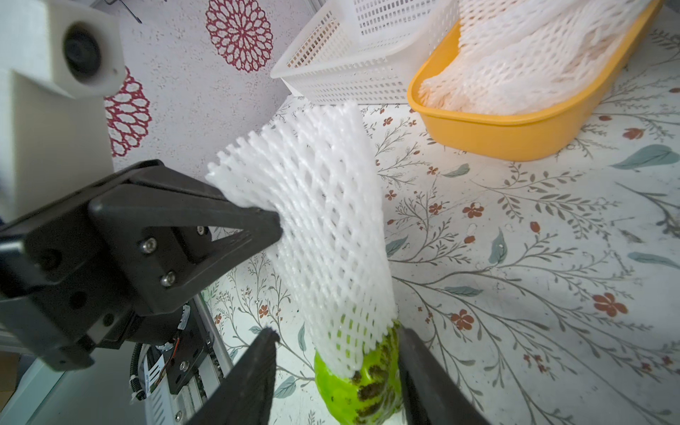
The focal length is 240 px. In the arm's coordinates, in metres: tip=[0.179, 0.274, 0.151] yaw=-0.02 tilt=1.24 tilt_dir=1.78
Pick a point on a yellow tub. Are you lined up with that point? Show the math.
Yellow tub: pixel (513, 137)
Going straight down, the gripper lands at: (436, 384)
Gap right in the picture ≈ 0.119 m
Gap up in the picture ≈ 0.153 m
Picture right, in the arm's axes = (cos(yaw), sin(yaw)) = (cos(-0.02), sin(-0.02)) = (1.000, -0.020)
Picture up, in the arm's axes = (-sin(yaw), cos(yaw)) = (0.020, 1.000)
Move = gap right × picture right + gap up × picture up = 0.119 × (1.000, -0.020) + 0.153 × (0.020, 1.000) = (0.122, 0.151) m
Target = tip + move = (0.179, 0.274) + (0.122, 0.151) = (0.301, 0.425) m
Length of the move = √(0.122² + 0.151²) = 0.194 m
Lined up (within 0.02 m)? 0.194 ≥ 0.02, so no
